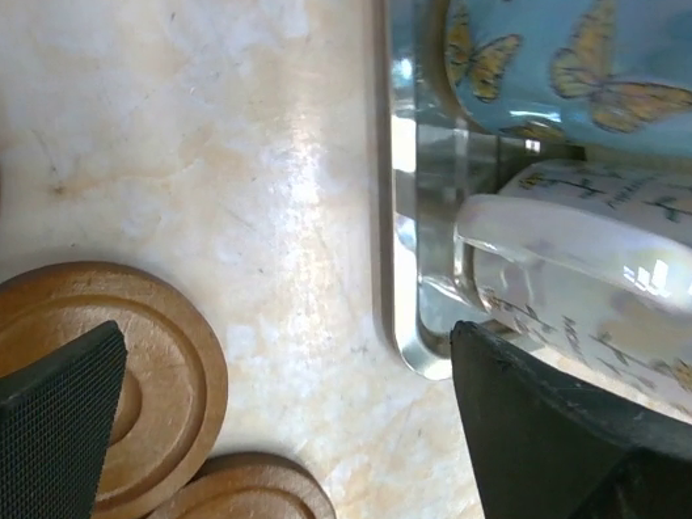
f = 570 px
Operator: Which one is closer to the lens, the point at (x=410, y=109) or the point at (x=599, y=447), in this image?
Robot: the point at (x=599, y=447)
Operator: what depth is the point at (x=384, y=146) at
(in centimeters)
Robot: about 24.6 cm
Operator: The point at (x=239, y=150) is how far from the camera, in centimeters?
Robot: about 21.5 cm
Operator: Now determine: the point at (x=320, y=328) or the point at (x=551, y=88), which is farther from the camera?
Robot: the point at (x=320, y=328)
